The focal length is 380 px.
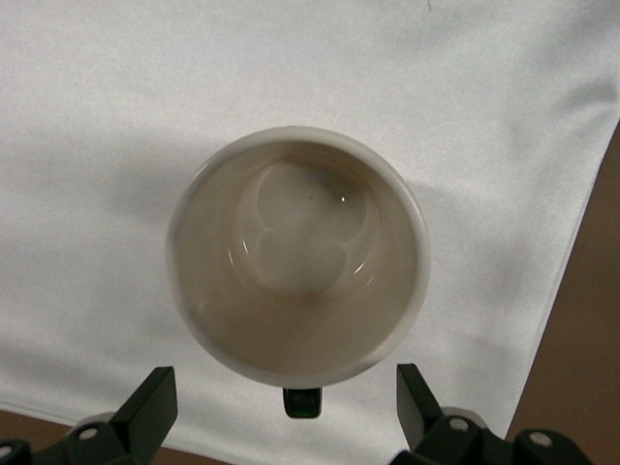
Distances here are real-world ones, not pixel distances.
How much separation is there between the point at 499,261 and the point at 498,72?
101 millimetres

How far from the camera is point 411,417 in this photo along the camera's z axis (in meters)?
0.127

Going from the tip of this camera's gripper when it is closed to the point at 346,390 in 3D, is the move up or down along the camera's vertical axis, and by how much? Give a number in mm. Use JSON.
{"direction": "down", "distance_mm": 33}

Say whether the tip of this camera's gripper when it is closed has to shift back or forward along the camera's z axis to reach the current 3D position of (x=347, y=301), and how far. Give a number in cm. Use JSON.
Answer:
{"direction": "forward", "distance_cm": 3.8}

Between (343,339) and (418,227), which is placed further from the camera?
(418,227)

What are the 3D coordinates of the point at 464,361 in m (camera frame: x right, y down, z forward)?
(0.088, 0.074, 0.215)

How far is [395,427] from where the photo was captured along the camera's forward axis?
220 millimetres

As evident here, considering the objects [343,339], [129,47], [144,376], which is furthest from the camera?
[144,376]

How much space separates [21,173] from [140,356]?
0.125 m

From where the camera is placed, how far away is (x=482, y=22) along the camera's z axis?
191 millimetres

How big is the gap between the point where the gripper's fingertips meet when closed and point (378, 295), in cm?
6.5

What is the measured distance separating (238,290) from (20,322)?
0.466ft

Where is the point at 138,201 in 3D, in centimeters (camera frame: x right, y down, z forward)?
(-9.9, -1.8, 21.1)

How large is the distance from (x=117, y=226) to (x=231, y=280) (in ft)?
0.264

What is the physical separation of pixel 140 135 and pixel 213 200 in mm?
76

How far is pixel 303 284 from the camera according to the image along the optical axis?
210mm

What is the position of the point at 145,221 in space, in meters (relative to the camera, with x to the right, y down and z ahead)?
(-0.095, -0.007, 0.212)

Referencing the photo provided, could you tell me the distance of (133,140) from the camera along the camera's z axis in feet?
0.677

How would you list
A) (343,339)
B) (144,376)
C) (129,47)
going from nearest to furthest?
(343,339) < (129,47) < (144,376)

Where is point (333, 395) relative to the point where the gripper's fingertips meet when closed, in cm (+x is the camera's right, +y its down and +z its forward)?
(2.3, 3.6, 5.6)

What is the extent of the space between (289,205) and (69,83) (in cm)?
13.8

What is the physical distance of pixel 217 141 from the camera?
20.5cm

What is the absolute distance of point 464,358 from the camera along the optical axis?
0.215m

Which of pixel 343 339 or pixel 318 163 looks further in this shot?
pixel 318 163

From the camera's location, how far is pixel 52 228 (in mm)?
214

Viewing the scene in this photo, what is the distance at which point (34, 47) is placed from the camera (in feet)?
0.659

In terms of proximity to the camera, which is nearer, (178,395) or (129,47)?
(129,47)
